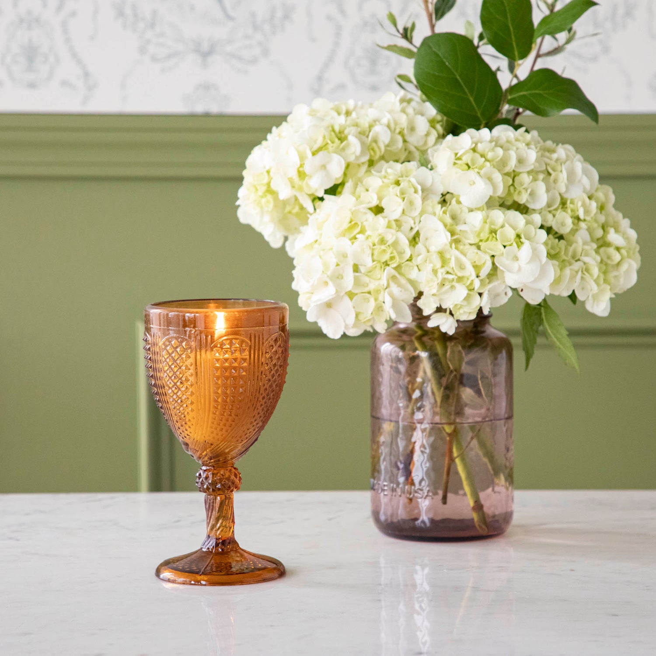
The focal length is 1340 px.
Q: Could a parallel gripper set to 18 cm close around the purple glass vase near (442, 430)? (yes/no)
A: Yes.
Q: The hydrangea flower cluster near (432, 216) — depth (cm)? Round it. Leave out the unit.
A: 84
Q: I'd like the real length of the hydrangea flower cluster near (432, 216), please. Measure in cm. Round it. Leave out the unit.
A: 25
